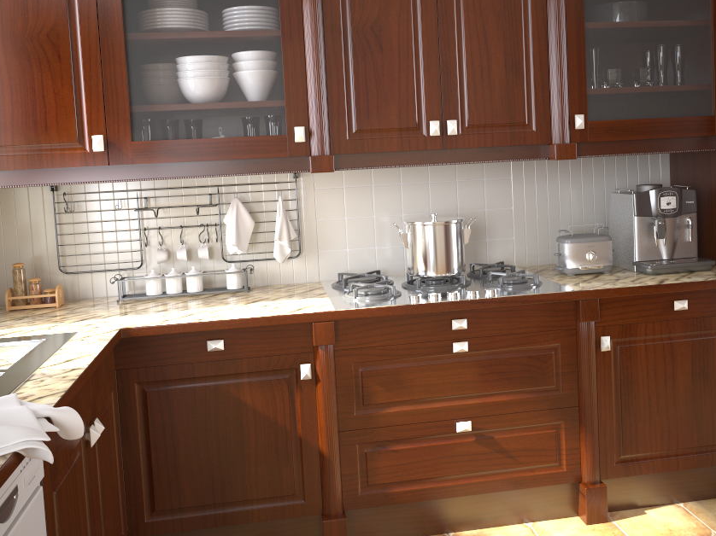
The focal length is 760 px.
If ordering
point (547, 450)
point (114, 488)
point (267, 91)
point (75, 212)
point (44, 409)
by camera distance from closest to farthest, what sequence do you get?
point (44, 409), point (114, 488), point (267, 91), point (547, 450), point (75, 212)

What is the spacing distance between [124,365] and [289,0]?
4.21 ft

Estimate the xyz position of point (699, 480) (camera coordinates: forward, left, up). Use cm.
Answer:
(275, -123, -77)

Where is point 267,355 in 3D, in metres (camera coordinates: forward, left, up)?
(2.46, 0.29, -0.28)

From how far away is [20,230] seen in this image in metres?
2.87

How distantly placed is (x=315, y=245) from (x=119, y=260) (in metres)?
0.75

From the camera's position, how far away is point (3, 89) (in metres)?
2.36

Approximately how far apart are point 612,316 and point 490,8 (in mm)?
1139

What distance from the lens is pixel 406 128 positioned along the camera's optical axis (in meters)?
2.54

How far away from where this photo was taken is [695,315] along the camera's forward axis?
2.64 m

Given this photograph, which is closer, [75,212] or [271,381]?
[271,381]

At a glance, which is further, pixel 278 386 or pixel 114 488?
pixel 278 386

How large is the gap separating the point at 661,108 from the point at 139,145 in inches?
71.6

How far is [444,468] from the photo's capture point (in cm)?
259

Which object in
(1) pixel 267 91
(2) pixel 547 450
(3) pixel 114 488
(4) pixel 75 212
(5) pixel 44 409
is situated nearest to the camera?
(5) pixel 44 409

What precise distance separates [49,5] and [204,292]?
111 cm

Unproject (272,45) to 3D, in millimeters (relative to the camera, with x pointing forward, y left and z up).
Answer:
(2449, 283, 732)

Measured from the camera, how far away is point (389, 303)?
2.49 meters

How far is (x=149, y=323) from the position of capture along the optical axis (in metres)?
2.40

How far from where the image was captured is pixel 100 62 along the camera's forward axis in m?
2.39

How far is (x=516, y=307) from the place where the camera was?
2548mm

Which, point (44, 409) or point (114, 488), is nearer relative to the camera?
point (44, 409)

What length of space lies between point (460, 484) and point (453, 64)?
1.43 m
